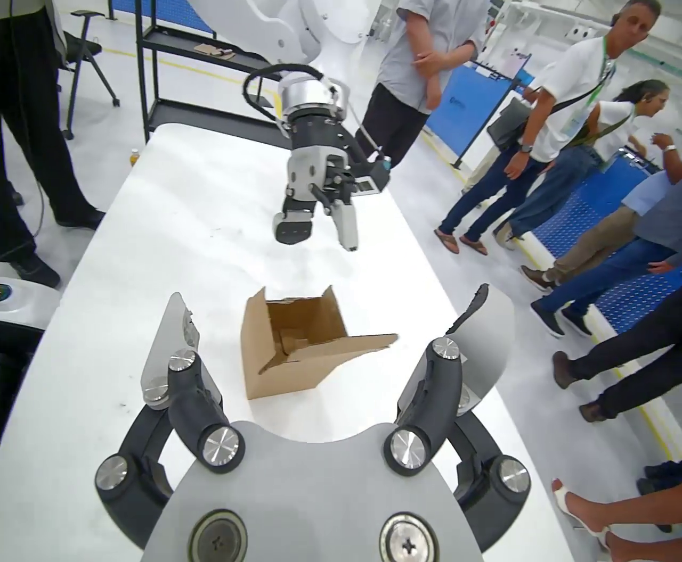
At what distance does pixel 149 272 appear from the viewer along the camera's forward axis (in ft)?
1.08

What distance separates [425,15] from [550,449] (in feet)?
6.56

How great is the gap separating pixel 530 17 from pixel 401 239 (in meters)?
5.25

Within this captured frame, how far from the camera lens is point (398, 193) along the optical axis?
231.5cm

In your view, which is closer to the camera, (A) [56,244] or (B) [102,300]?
(B) [102,300]

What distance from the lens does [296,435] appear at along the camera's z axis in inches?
10.56

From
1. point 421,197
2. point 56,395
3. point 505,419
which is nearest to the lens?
point 56,395

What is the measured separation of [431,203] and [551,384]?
1682 millimetres

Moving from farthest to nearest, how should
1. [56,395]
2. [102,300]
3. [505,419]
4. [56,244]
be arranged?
[56,244] > [505,419] > [102,300] > [56,395]

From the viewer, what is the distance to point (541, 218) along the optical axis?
2.11 m

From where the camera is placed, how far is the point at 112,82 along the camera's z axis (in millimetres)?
1928

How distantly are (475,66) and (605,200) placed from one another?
2.48 m

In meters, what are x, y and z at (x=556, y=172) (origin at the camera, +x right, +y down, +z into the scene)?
(1.736, -0.784, 1.846)

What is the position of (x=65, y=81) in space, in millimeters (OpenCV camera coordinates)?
(-1935, -1430, 1707)

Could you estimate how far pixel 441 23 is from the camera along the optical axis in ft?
3.24

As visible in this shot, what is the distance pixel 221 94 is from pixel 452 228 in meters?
2.45

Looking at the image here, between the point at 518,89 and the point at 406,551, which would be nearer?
the point at 406,551

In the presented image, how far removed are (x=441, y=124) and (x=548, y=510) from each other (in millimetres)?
4497

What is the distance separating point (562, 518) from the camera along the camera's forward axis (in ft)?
3.22

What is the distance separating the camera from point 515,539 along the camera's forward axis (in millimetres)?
266

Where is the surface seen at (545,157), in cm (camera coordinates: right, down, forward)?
(127.4, -69.5, 142.5)

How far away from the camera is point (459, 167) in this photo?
11.261 ft
